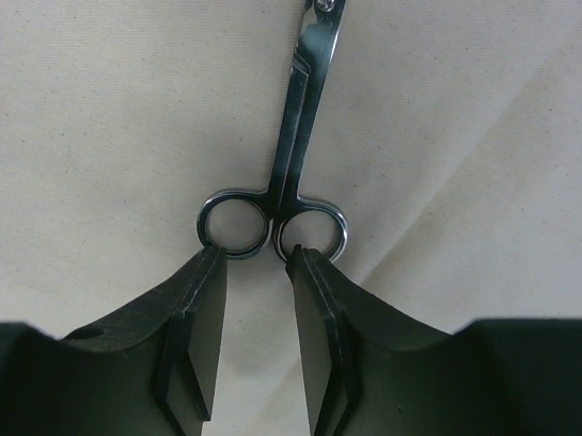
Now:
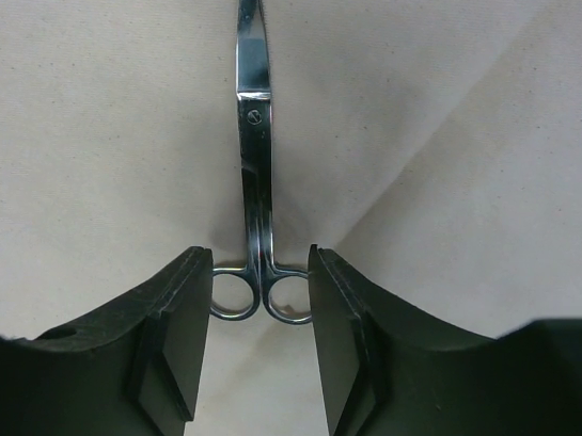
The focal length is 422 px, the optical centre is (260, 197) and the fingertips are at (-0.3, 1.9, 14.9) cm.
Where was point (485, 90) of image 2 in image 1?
[502, 133]
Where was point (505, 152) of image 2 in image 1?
[525, 191]
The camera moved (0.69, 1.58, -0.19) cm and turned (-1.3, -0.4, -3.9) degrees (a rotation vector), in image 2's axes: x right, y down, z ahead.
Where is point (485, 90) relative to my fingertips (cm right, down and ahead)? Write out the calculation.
In image 1: (502, 133)
Lens distortion: small
Corrected for the turn = (502, 133) rotated by (1.3, 0.4, 3.9) degrees = (511, 140)
Parallax in y = 140 - 90 = 50 px
Pixels from centre = 140 - 197 = -57 px
Depth = (focal length * move down - pixels from centre * move ahead) / parallax = (422 * 1.58 - (-57) * (-0.19)) / 50 = (666.76 - 10.83) / 50 = 655.93 / 50 = 13.1 cm
Right of the camera = (x - centre x) * depth / focal length = (485 - 260) * 13.1 / 422 = 7.0 cm
Down from the camera = (y - centre y) * depth / focal length = (90 - 197) * 13.1 / 422 = -3.3 cm
From the fingertips = (right, down, depth) - fingertips = (7.0, -3.3, 13.1) - (-0.3, 1.9, 14.9) = (7.3, -5.2, -1.8) cm
Would the fingertips close on that exact spot? no
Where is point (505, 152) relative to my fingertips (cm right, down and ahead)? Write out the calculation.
In image 1: (525, 191)
Lens distortion: small
Corrected for the turn = (525, 191) rotated by (1.3, 0.4, 3.9) degrees = (529, 200)
Parallax in y = 200 - 152 = 48 px
Pixels from centre = 200 - 197 = 3 px
Depth = (focal length * move down - pixels from centre * move ahead) / parallax = (422 * 1.58 - 3 * (-0.19)) / 48 = (666.76 - (-0.57)) / 48 = 667.33 / 48 = 13.9 cm
Right of the camera = (x - centre x) * depth / focal length = (505 - 260) * 13.9 / 422 = 8.1 cm
Down from the camera = (y - centre y) * depth / focal length = (152 - 197) * 13.9 / 422 = -1.5 cm
From the fingertips = (right, down, depth) - fingertips = (8.1, -1.5, 13.9) - (-0.3, 1.9, 14.9) = (8.4, -3.4, -1.0) cm
Would the fingertips close on that exact spot? no
